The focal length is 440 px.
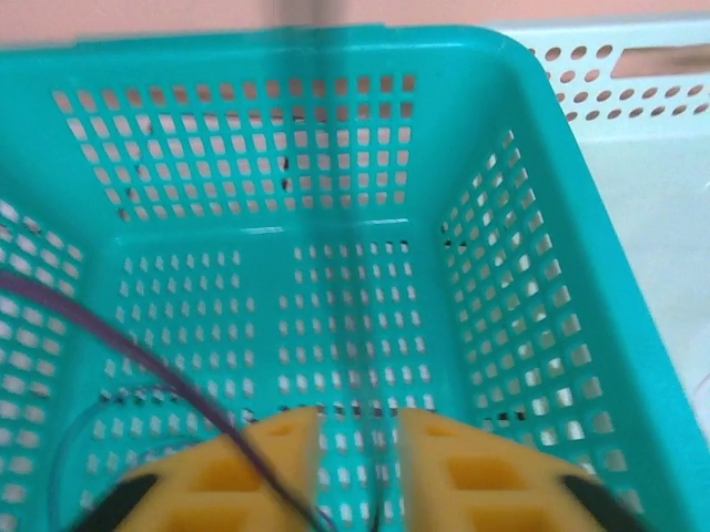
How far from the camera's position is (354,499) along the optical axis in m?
0.198

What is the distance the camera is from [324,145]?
0.747ft

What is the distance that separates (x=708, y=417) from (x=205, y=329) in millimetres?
259

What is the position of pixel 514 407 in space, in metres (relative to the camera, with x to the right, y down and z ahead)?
(0.066, 0.056, 0.178)

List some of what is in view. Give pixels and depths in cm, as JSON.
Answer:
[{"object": "perforated teal basket", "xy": [332, 144], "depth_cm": 22.7}]

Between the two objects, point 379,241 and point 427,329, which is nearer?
point 427,329

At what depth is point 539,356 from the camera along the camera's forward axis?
162mm

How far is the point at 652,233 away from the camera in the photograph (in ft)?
0.871

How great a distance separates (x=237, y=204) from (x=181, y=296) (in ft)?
0.199

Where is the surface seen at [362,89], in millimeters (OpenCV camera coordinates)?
(4, -84, 206)

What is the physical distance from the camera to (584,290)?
141mm

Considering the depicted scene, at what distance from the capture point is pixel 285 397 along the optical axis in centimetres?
21.8

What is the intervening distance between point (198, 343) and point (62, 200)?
0.101 meters

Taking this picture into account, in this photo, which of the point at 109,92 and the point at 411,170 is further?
the point at 411,170

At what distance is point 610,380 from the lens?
5.08 inches

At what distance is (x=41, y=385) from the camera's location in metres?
0.203

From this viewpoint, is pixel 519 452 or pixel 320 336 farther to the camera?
pixel 320 336

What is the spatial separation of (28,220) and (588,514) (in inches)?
9.83
